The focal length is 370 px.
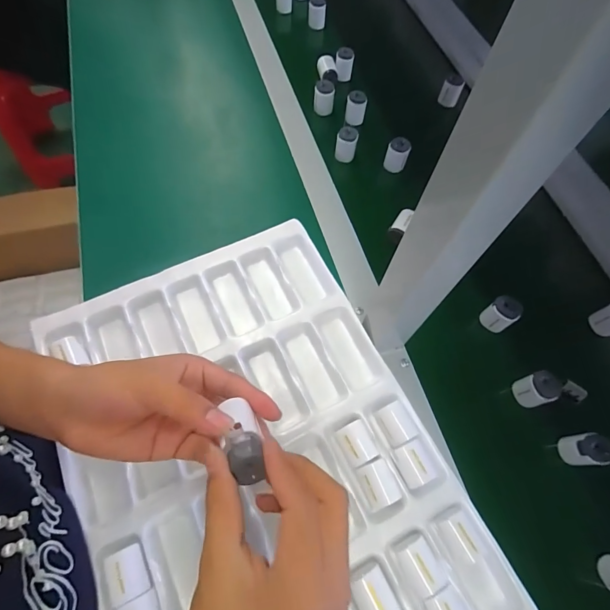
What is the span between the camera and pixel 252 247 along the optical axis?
1.450 feet

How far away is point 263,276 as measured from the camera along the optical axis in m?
0.450

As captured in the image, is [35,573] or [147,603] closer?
[35,573]

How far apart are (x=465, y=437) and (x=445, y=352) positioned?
11.8cm

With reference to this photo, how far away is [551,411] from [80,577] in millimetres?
526

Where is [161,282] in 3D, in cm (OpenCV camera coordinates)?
(-16.3, -2.5, 41.9)

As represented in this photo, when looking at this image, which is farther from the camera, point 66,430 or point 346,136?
point 346,136

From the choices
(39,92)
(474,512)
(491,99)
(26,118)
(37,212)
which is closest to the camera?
(491,99)

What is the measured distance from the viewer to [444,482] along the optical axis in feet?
1.116

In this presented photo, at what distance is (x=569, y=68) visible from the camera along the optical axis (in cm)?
12.2

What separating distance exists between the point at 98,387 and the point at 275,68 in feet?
1.844

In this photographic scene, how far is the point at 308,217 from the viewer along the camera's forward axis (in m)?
0.534

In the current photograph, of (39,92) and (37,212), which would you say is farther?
(39,92)

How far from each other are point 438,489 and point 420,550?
2.10 inches

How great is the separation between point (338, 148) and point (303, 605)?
515 millimetres

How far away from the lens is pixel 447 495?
33.6cm

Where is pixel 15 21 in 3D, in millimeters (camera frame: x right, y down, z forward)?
(-724, -709, 921)

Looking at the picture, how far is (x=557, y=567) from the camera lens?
1.313ft

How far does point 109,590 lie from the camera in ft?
0.946

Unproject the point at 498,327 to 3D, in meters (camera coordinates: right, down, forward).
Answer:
(0.224, 0.026, 0.426)

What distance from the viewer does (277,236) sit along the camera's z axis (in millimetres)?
451

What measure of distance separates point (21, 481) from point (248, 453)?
0.188 metres

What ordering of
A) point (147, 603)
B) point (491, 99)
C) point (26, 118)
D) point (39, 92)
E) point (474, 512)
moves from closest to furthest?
1. point (491, 99)
2. point (147, 603)
3. point (474, 512)
4. point (26, 118)
5. point (39, 92)
